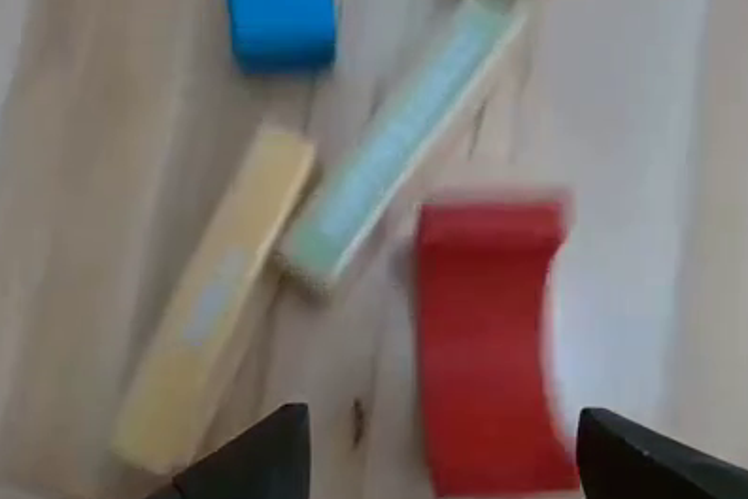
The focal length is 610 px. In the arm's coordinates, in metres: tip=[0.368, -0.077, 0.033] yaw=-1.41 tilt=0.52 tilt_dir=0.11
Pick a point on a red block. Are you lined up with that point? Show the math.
Red block: at (488, 343)
Where the gripper would land: (437, 430)
Gap right in the image ≈ 0.011 m
Gap up in the image ≈ 0.019 m
Image right, in the arm's axes = (cos(yaw), sin(yaw)) = (cos(-1.41), sin(-1.41)) = (0.160, -0.987)
Image up, in the arm's axes = (-sin(yaw), cos(yaw)) = (0.987, 0.160)
Move = gap right × image right + gap up × image up = 0.011 × (0.160, -0.987) + 0.019 × (0.987, 0.160) = (0.021, -0.008) m
New position = tip + move = (0.368, -0.077) + (0.021, -0.008) = (0.389, -0.085) m
Distance to move = √(0.021² + (-0.008)²) = 0.022 m
Lined up (within 0.02 m)? 0.022 ≥ 0.02, so no
